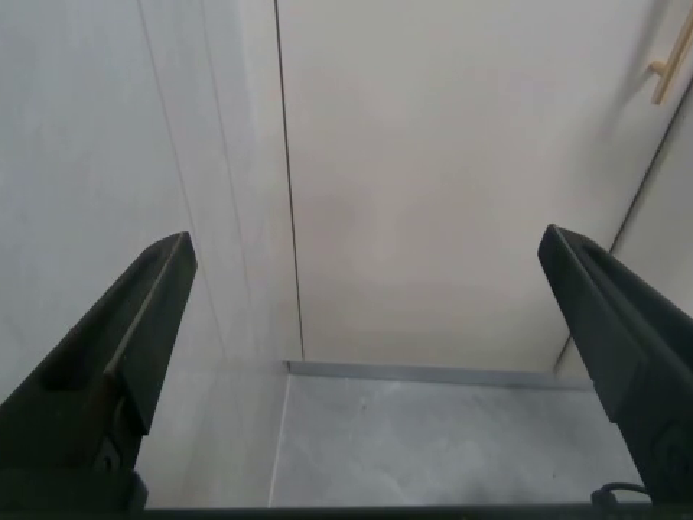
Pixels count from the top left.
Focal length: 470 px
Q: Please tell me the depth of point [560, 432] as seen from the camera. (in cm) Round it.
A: 79cm.
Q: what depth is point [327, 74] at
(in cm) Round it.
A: 47cm.
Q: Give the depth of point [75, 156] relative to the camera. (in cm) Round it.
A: 20cm.
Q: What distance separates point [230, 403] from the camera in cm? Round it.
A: 45cm.
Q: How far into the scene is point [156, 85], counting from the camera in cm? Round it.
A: 27cm.
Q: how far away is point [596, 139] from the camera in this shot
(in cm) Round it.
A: 50cm.
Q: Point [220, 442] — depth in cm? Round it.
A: 42cm.
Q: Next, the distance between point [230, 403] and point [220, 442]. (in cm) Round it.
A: 4cm.
